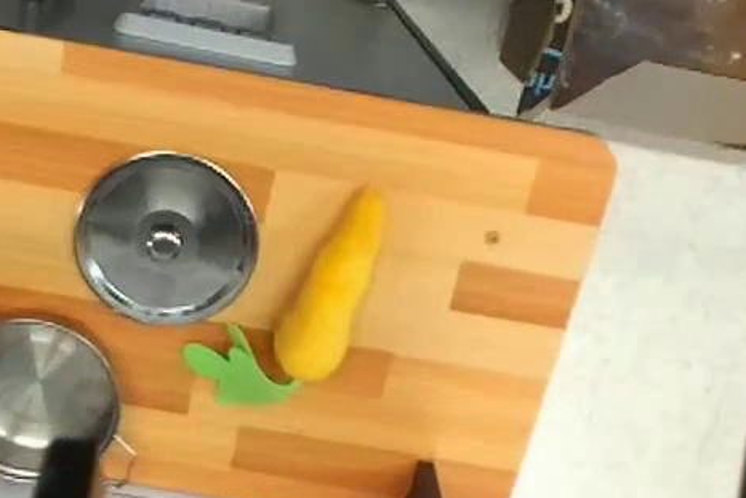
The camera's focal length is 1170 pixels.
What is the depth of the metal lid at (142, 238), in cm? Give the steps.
True span ≈ 9.7 cm
Edges: (74, 238), (256, 238)
Apparent span = 256 − 74 = 182 px
Distance = focal length × true span ÷ apparent span = 1170 × 9.7 ÷ 182 = 62.4 cm
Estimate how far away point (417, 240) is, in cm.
62.4
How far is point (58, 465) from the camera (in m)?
0.144
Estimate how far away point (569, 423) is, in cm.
130.6
